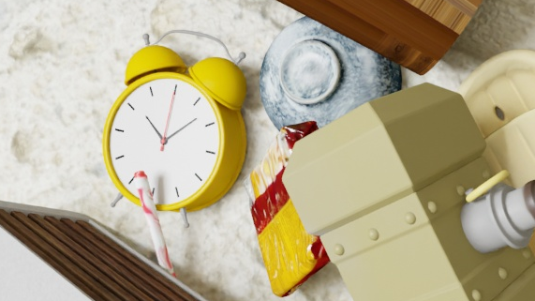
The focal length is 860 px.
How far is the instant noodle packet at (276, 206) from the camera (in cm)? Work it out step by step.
Edges: (282, 127), (295, 290)
Physical size ~ 11.7 cm
Apparent size = sqrt((295 - 282)**2 + (290 - 127)**2) = 164 px
Distance from the camera = focal length * physical size / apparent size = 860 * 11.7 / 164 = 61.4 cm
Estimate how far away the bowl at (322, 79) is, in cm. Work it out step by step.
Edges: (259, 73), (402, 73)
Physical size ~ 10.9 cm
Apparent size = 402 - 259 = 143 px
Distance from the camera = focal length * physical size / apparent size = 860 * 10.9 / 143 = 65.6 cm
